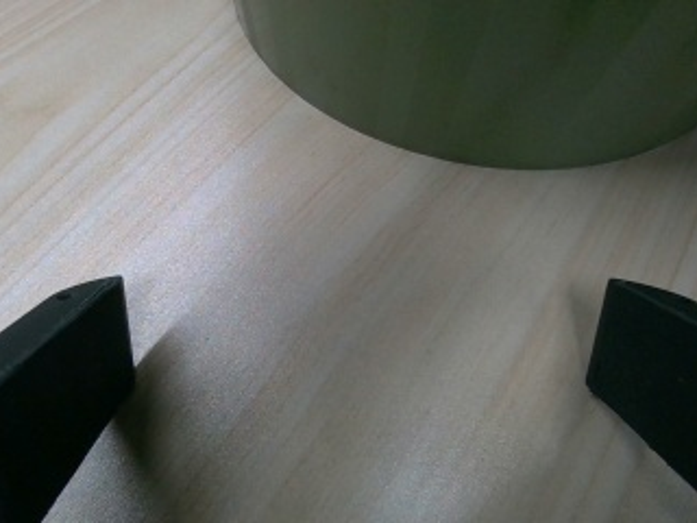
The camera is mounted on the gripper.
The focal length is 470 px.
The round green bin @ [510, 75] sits four inches from the camera.
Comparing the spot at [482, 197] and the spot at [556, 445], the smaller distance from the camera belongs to the spot at [556, 445].
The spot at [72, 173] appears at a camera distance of five inches.
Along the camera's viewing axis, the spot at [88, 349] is three inches out.
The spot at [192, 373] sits four inches from the camera.
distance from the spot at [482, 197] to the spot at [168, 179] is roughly three inches
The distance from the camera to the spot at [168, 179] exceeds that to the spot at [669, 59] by one inch.
